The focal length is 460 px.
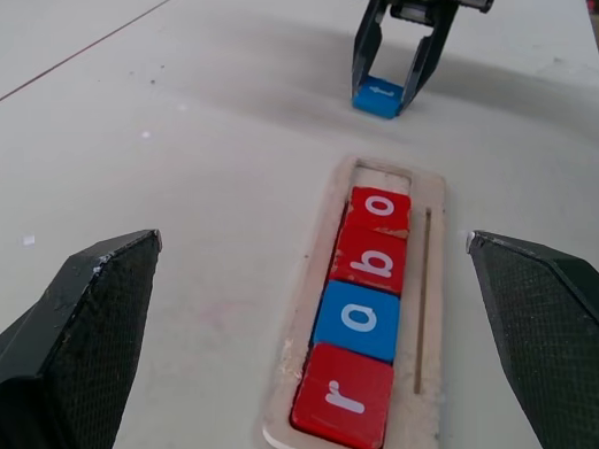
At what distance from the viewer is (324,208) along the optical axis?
0.244 m

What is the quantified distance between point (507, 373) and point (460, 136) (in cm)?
23.8

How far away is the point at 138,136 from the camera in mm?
263

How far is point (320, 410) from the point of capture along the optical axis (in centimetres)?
15.8

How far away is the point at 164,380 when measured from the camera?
168mm

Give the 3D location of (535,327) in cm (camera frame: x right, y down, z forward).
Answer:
(4.1, 1.8, 8.1)

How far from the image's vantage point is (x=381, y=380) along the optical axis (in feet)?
0.550

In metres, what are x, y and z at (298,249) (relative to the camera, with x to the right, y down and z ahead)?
(-0.001, 0.012, 0.222)

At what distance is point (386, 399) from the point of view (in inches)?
6.43

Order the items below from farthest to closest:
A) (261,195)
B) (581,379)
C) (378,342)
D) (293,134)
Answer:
1. (293,134)
2. (261,195)
3. (378,342)
4. (581,379)

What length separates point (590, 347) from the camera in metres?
0.068

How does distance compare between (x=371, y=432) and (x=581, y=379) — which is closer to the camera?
(x=581, y=379)

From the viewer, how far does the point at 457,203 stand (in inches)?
9.84

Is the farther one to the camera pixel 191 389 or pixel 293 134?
pixel 293 134

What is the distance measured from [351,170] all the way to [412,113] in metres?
0.089

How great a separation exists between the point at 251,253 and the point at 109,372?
5.71 inches

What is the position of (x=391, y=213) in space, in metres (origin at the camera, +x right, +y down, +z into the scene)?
(0.046, -0.006, 0.230)

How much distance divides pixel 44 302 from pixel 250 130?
227mm

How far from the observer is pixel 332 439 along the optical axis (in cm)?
15.4

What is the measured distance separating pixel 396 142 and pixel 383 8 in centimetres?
9.4

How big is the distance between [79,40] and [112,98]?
0.080 m

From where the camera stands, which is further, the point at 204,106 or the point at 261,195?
the point at 204,106

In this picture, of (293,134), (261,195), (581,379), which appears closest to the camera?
(581,379)
